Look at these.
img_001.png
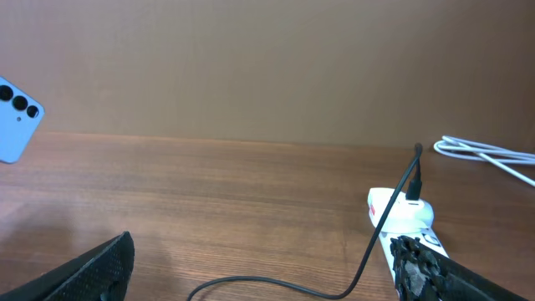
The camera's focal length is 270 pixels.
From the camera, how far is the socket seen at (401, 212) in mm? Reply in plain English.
About 325 millimetres.
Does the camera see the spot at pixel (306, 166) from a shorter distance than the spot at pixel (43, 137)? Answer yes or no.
Yes
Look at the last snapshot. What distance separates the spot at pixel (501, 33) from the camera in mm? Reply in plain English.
507 millimetres, roughly.
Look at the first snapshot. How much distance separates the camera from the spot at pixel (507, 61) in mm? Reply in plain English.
Close to 527 millimetres.
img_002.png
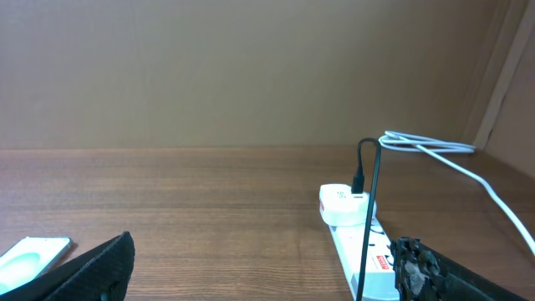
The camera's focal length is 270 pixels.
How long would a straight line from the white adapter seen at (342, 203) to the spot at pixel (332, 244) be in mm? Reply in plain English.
58 millimetres
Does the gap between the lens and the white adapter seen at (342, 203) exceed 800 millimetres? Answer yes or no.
No
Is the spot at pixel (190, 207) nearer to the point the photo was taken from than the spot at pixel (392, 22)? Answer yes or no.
Yes
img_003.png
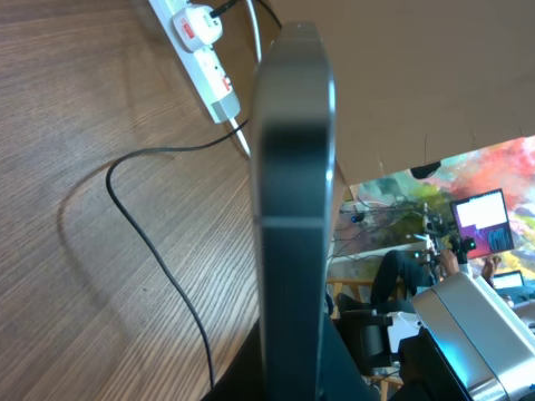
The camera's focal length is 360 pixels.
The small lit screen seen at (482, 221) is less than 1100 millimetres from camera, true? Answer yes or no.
No
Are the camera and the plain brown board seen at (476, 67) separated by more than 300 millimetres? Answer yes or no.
Yes
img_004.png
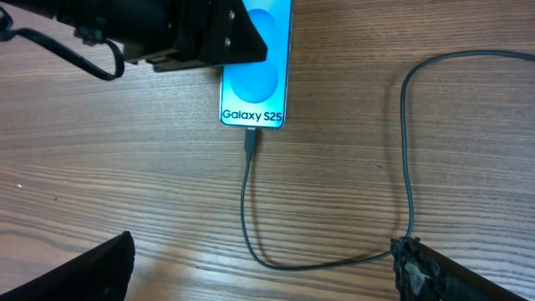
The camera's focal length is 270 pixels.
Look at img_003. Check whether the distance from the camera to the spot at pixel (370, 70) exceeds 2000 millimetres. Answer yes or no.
No
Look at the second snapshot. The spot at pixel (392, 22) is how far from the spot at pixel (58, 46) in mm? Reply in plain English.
Looks like 677 millimetres.
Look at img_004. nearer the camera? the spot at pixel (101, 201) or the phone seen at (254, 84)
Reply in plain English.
The closer one is the phone seen at (254, 84).
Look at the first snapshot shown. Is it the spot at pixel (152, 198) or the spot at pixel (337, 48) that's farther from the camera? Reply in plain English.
I think the spot at pixel (337, 48).
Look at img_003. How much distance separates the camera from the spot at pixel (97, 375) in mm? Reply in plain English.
312 millimetres or so.
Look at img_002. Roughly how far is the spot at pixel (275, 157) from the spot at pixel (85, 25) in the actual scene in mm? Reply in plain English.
roughly 458 millimetres
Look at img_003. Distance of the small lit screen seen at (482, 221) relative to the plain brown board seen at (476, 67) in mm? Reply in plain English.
About 1876 millimetres apart.
